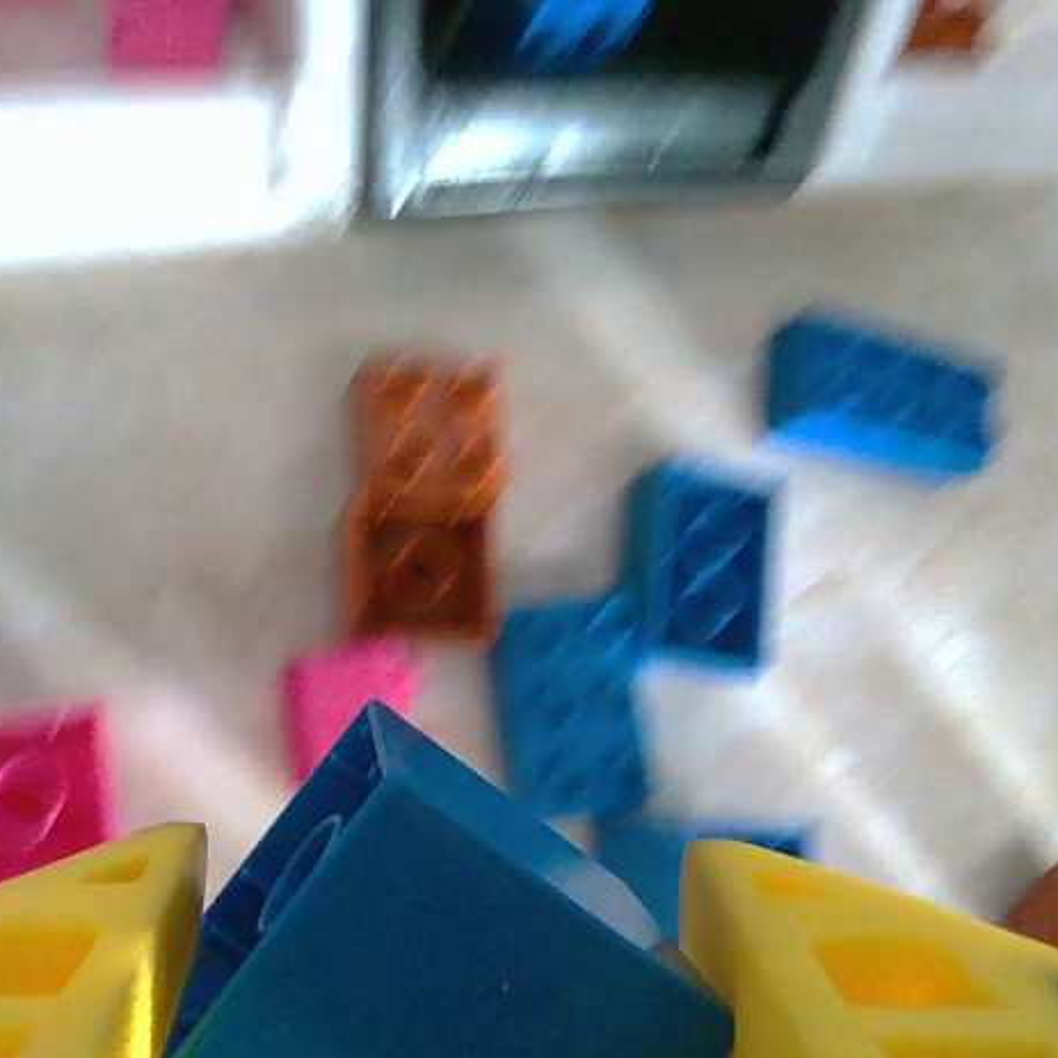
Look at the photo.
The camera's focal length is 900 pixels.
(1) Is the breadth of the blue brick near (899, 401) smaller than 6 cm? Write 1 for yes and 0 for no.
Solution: 1
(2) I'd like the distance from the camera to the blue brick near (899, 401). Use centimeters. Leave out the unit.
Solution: 23.9
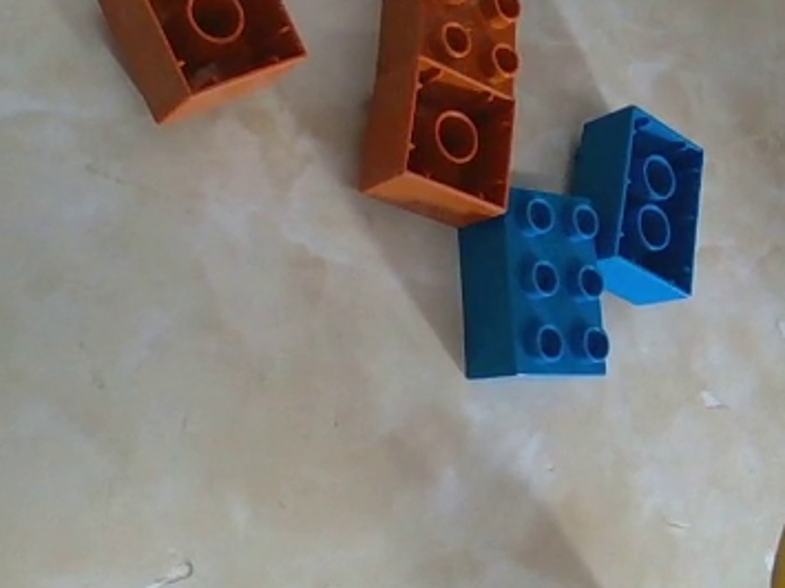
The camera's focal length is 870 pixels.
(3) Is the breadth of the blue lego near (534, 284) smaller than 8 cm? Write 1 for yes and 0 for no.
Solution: 1
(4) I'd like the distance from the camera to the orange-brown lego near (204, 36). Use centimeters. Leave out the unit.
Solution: 18.2
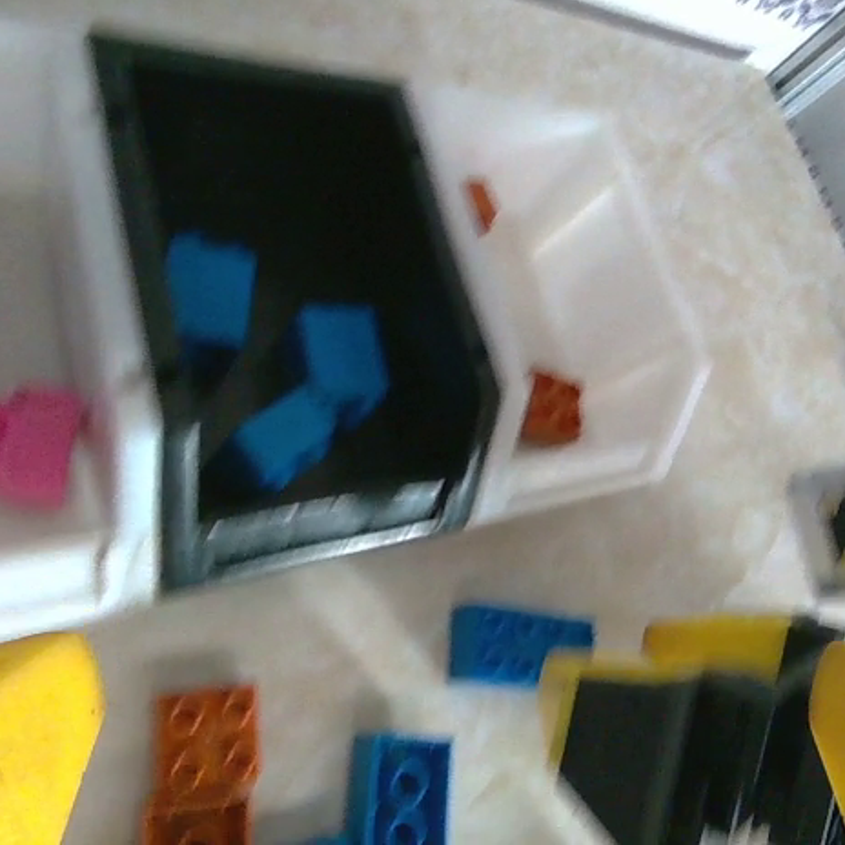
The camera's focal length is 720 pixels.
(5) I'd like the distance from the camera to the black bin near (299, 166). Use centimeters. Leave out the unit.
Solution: 30.9
